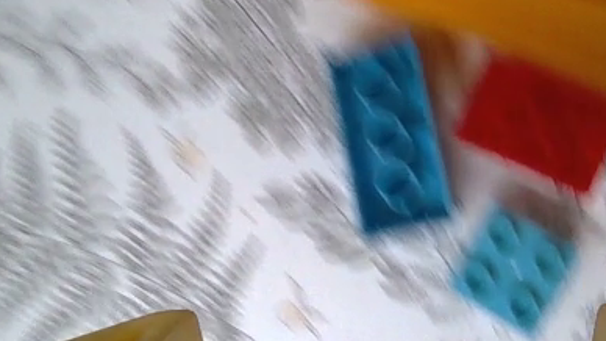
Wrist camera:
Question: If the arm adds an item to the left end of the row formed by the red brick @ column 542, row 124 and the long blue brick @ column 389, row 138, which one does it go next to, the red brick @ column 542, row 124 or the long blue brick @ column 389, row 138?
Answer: The long blue brick

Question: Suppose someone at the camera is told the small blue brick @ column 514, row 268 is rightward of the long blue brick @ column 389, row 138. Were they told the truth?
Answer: Yes

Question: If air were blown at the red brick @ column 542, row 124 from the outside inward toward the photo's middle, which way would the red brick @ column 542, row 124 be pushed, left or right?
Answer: Left

